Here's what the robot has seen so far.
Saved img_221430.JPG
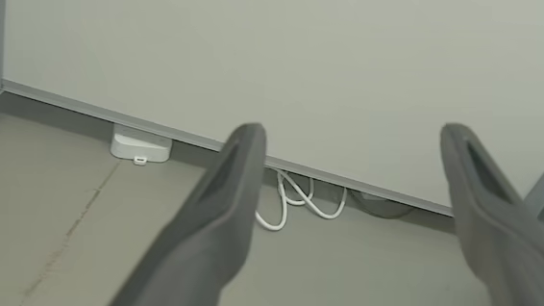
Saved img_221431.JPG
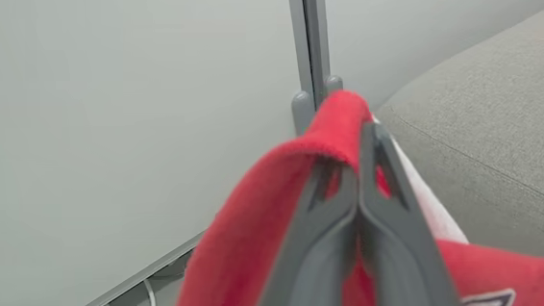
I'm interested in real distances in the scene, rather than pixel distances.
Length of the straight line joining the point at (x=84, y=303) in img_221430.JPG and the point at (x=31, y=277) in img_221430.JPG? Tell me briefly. Approximately 0.074 m.
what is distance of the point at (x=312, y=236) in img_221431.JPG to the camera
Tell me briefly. Depth: 0.076 m.
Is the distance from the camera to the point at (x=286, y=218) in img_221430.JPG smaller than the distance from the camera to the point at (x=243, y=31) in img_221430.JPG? No.
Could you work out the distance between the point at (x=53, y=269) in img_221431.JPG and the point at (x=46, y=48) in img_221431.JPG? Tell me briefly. approx 0.309 m
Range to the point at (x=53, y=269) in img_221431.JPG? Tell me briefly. 0.719 m or so.
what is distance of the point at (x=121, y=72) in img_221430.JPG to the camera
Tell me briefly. It's about 0.771 m away.
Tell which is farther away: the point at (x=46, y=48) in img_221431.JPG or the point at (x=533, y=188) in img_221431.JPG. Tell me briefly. Probably the point at (x=46, y=48) in img_221431.JPG.
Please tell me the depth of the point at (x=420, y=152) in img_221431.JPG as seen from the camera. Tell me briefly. 0.531 m or so.
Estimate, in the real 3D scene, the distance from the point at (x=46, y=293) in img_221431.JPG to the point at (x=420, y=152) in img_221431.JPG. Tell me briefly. About 0.546 m.
